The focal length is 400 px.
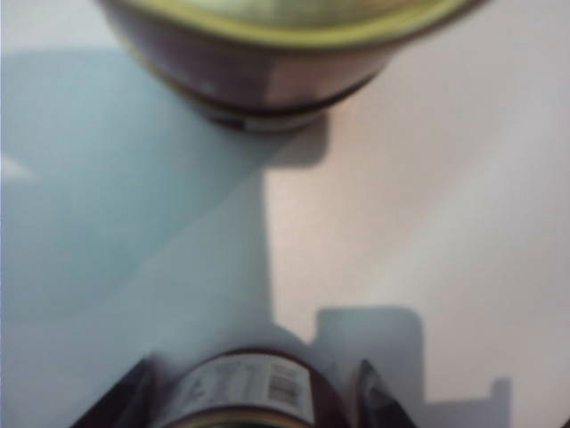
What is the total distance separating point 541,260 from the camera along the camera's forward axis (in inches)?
4.36

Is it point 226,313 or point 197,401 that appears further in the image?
point 226,313

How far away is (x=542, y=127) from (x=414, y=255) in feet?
0.155

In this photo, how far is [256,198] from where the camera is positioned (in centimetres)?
10.0

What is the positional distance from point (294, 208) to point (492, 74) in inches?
2.38

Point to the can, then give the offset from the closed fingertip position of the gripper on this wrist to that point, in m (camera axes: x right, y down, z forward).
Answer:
(243,391), offset (0.000, -0.004, -0.017)

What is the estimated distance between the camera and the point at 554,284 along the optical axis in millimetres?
112

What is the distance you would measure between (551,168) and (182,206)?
0.317 ft

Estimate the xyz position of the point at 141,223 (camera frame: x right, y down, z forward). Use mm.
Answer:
(-37, 2, 98)

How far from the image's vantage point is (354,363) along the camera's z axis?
0.356 ft

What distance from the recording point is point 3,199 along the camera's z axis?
0.309 ft

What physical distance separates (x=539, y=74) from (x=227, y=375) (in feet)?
0.348

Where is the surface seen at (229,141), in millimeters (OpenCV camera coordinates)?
(-15, -18, 98)

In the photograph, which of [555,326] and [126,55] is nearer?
[126,55]

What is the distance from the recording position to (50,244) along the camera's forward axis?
97 millimetres

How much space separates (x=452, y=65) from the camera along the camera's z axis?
0.102 meters

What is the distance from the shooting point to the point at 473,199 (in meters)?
0.107
